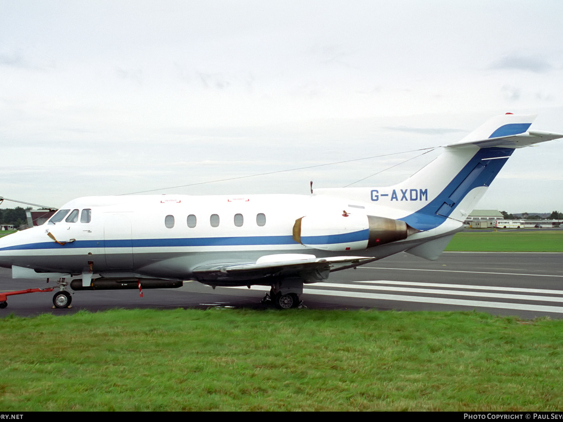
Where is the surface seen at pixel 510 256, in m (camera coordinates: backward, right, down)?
(-31.47, 14.63, 2.93)

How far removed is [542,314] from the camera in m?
12.8

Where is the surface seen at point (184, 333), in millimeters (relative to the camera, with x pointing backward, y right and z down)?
(-9931, -1971, 2493)

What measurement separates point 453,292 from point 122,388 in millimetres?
12985

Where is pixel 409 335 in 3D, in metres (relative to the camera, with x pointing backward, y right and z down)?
(-9.83, 2.56, 2.49)

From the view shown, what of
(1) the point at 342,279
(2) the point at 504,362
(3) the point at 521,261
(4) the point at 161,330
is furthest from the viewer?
(3) the point at 521,261

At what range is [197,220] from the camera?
44.8 feet

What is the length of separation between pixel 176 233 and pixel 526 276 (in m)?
15.5

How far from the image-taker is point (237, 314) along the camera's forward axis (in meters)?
12.5

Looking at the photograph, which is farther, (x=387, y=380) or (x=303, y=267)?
(x=303, y=267)

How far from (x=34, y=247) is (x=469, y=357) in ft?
37.6

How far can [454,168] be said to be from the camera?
1469 centimetres

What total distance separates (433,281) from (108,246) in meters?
12.5

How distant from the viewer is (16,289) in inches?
697

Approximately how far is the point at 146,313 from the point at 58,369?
4.80 meters

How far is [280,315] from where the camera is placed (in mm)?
12375

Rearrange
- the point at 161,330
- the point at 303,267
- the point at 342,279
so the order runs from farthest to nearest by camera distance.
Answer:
the point at 342,279 > the point at 303,267 > the point at 161,330

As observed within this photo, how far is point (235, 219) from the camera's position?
13697 millimetres

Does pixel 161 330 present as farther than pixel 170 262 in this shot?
No

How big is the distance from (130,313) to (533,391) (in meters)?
9.12

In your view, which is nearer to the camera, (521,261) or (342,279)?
(342,279)

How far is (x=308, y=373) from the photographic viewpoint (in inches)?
284

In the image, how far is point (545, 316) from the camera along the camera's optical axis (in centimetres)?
1256
